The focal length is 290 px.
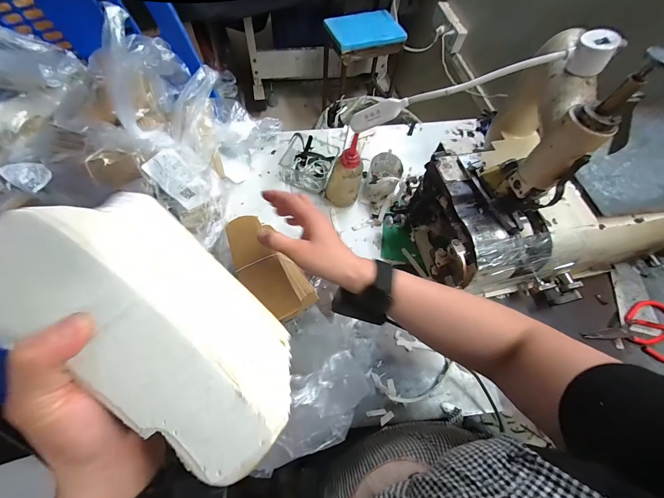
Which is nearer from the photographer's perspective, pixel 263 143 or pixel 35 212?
pixel 35 212

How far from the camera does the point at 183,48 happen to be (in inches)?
21.83

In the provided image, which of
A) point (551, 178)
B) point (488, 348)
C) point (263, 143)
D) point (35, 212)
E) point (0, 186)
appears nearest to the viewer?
point (35, 212)

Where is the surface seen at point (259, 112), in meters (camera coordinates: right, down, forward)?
(-0.450, -0.845, 1.814)

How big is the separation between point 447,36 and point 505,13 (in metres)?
0.271

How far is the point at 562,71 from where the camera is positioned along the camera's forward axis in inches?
14.55

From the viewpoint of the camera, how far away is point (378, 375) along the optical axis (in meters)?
0.457

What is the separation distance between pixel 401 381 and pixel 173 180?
17.92 inches

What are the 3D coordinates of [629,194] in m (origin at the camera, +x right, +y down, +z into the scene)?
(0.477, -0.088, 0.469)

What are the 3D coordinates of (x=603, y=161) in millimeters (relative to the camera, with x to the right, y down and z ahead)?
(463, -150, 498)

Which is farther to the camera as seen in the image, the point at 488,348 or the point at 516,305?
the point at 516,305

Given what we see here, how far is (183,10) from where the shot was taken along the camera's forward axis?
1.162 m

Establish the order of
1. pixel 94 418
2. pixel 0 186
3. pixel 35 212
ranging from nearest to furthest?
pixel 35 212, pixel 94 418, pixel 0 186

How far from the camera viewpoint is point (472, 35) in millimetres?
1444

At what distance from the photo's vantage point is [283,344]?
0.761 ft

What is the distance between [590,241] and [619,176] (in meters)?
0.131

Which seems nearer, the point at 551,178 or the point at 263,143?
the point at 551,178

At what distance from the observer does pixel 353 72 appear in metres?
1.652

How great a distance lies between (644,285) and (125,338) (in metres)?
0.793

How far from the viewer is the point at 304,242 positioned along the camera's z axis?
310mm

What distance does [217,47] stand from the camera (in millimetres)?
1606

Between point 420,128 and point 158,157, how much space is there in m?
0.574

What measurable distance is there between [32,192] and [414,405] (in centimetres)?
66.2
